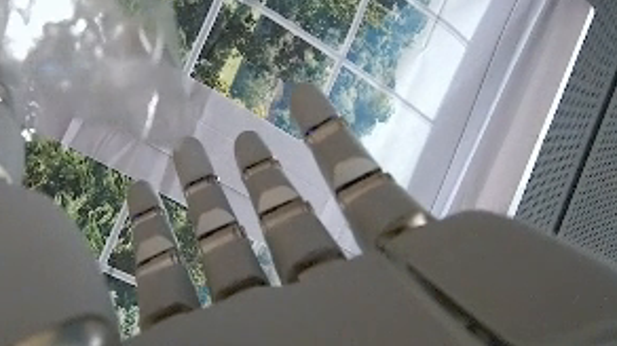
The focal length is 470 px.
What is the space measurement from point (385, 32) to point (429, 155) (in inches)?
7.81

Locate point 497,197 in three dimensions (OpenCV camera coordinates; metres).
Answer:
(0.300, 0.038, 0.912)

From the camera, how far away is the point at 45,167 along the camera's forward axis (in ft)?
1.760

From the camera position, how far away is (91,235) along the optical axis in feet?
1.881

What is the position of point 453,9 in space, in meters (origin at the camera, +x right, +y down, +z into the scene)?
(0.212, -0.237, 0.829)

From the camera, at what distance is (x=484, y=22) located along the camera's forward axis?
866 millimetres

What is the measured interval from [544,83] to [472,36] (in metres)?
0.171

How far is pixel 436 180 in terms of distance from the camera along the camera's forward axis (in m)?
0.850

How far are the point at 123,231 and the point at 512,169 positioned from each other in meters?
0.666

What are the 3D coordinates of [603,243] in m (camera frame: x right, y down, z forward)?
(0.744, 0.174, 1.512)

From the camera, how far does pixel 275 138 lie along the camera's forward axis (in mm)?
695

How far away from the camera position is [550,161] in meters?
1.706

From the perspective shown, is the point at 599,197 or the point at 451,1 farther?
the point at 599,197

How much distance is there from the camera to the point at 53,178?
543mm

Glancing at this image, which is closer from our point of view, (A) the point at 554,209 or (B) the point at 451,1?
(B) the point at 451,1

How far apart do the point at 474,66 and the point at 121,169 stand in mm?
596

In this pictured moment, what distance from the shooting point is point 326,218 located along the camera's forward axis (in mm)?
750

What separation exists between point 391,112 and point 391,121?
0.012 metres

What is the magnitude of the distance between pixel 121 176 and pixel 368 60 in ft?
1.333

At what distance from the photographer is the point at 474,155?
2.907ft
